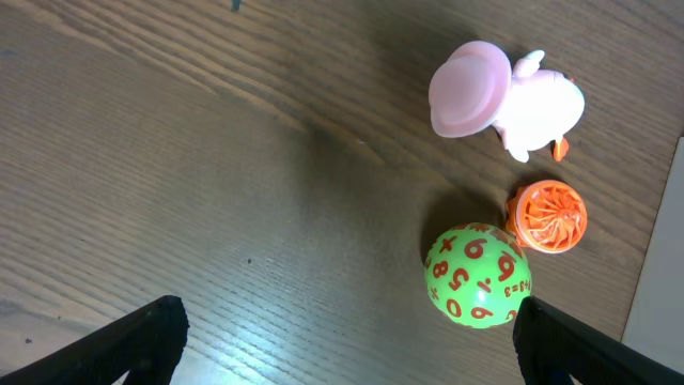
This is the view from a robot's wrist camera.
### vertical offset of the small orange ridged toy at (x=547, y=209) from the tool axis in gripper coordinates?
The up/down offset of the small orange ridged toy at (x=547, y=209) from the tool axis, in the gripper frame, is 45 mm down.

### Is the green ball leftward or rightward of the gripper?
To grasp the green ball, the jaws have to slide right.

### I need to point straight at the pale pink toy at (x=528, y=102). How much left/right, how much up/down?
The planar move that aligns the end effector with the pale pink toy at (x=528, y=102) is 126 mm right and 24 mm up.

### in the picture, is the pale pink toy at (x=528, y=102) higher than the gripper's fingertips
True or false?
True.

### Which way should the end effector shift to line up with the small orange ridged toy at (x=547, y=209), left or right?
In this image, the small orange ridged toy at (x=547, y=209) sits on the gripper's right.

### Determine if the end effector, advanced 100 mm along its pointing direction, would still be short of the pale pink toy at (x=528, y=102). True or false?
true

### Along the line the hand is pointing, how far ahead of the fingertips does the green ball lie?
The forward distance from the fingertips along the gripper's axis to the green ball is 86 mm.

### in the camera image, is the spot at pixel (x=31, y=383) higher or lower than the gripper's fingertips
The spot at pixel (x=31, y=383) is lower in the camera image.

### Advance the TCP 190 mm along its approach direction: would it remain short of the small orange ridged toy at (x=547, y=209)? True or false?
false

